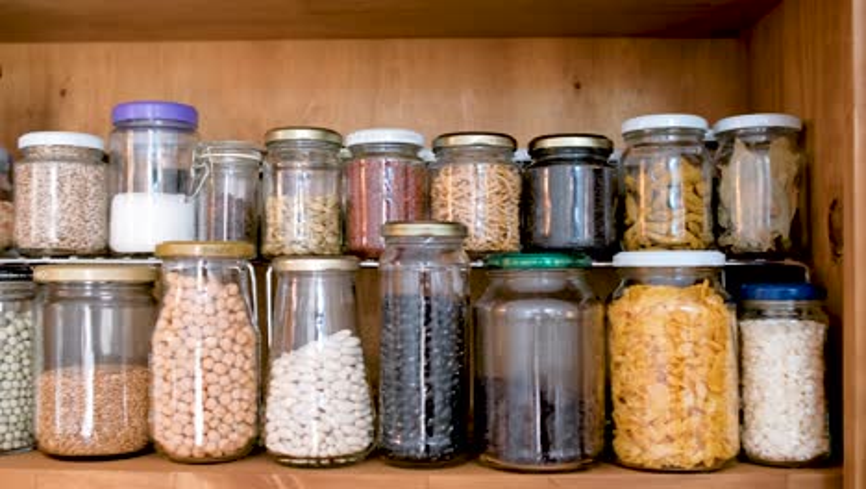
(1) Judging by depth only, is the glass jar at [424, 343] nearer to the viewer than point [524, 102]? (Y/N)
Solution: Y.
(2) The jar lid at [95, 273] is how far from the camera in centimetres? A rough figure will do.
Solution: 110cm.
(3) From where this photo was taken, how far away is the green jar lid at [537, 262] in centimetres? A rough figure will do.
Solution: 106cm.
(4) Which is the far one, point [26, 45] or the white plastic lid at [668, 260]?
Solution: Point [26, 45].
